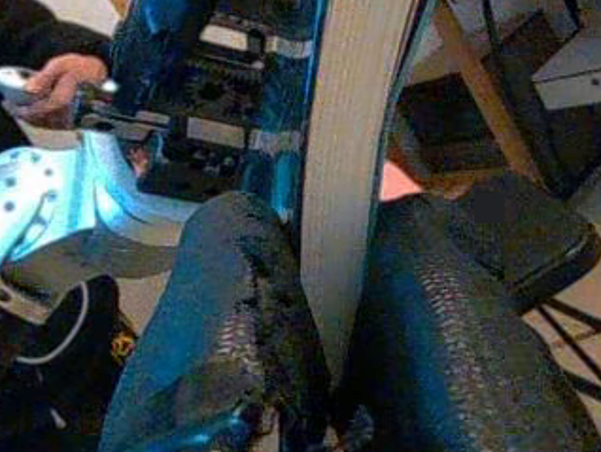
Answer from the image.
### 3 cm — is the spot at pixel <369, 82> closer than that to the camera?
No

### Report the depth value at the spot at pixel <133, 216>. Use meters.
0.258 m

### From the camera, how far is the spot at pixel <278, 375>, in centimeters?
6.2 cm

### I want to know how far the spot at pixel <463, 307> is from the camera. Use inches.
2.6 in

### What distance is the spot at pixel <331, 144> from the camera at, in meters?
0.068 m

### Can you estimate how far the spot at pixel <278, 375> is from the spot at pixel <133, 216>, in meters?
0.204 m

